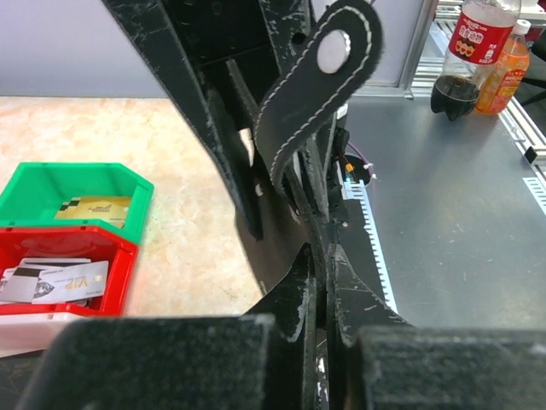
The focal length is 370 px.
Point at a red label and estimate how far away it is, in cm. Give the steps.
Pixel: (478, 40)
Opposite edges: (453, 34), (502, 48)
Size in pixels = √((502 − 453)² + (48 − 34)²) = 51 px
Real size ≈ 9.8 cm
Distance from the camera = focal length × real size ÷ size in pixels = 370 × 9.8 ÷ 51 = 71.1 cm
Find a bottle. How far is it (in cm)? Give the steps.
Pixel: (488, 17)
Opposite edges: (448, 46), (493, 63)
Size in pixels = √((493 − 448)² + (63 − 46)²) = 48 px
Real size ≈ 9.7 cm
Distance from the camera = focal length × real size ÷ size in pixels = 370 × 9.7 ÷ 48 = 74.8 cm
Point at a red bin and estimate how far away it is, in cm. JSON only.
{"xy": [3, 245], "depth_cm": 48.3}
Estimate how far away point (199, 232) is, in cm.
59.4
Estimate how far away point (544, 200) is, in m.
0.721
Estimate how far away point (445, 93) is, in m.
0.816
